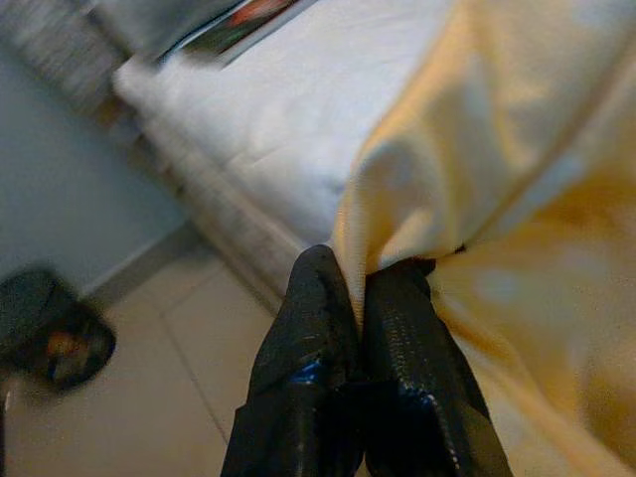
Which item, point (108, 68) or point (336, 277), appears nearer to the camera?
point (336, 277)

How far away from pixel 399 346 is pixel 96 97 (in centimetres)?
93.8

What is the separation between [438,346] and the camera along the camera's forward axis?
6.3 centimetres

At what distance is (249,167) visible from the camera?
0.452m

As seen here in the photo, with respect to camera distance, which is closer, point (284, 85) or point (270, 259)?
point (284, 85)

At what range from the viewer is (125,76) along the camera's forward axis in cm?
80.8

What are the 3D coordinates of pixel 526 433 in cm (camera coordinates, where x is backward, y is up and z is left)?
(-8.3, -4.0, -4.3)

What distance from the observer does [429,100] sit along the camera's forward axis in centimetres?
7.3

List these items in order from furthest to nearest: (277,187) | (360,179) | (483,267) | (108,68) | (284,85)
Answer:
(108,68) > (284,85) > (277,187) > (483,267) > (360,179)

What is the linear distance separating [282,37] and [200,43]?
0.175 metres

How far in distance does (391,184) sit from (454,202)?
0.050 ft

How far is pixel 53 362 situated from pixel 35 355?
5.2 centimetres

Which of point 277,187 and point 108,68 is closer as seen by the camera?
point 277,187

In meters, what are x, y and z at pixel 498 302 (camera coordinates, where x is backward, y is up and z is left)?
(-0.093, -0.015, -0.042)

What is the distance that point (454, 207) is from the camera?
0.261ft

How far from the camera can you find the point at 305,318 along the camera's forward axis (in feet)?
0.214

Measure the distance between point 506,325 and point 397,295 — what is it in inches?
1.50

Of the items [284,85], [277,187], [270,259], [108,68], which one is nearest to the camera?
[277,187]

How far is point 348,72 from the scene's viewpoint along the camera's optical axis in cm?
44.0

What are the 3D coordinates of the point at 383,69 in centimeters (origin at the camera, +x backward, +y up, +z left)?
(-41.4, 17.2, -6.9)

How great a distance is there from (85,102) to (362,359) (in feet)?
3.065

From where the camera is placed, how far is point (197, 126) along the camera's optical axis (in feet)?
1.885

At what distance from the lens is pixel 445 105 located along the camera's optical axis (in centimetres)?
7.4
